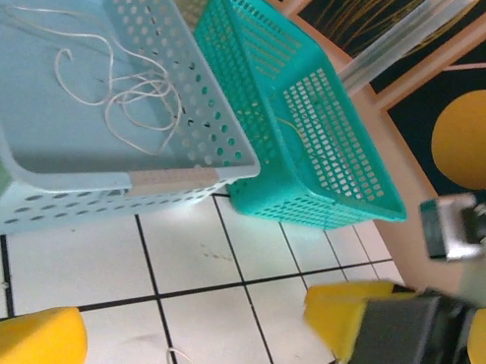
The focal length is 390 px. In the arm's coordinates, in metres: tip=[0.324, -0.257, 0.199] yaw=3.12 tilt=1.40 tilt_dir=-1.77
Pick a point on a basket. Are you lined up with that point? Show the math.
Basket: pixel (41, 161)
Spot straight below the gripper: below the picture
Gap right in the picture ~ -0.061 m
Gap up in the picture ~ 0.177 m
Picture right, in the arm's axes = (cos(yaw), sin(yaw)) = (cos(3.12), sin(3.12)) = (-1.000, 0.022)
Picture up, in the arm's axes = (-sin(yaw), cos(yaw)) = (-0.022, -1.000)
Move = gap right * picture right + gap up * picture up = -0.061 * (-1.000, 0.022) + 0.177 * (-0.022, -1.000) = (0.057, -0.178) m
Target = tip + move = (0.324, -0.257) + (0.057, -0.178) = (0.381, -0.435) m
Distance to move = sqrt(0.057**2 + (-0.178)**2) = 0.187 m
Lined up (within 0.02 m)? 0.187 >= 0.02, so no
